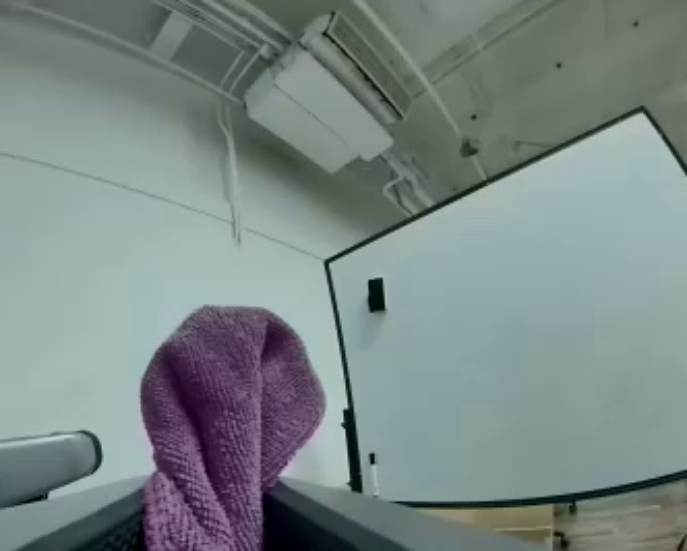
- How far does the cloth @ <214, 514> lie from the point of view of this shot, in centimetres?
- About 6.5 centimetres
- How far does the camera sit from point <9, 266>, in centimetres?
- About 59.1 centimetres
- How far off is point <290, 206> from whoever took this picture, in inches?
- About 82.9 inches
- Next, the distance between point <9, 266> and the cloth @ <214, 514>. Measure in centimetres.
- About 109.0 centimetres
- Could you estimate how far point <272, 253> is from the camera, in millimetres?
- About 1707 millimetres
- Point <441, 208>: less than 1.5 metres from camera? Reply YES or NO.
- YES
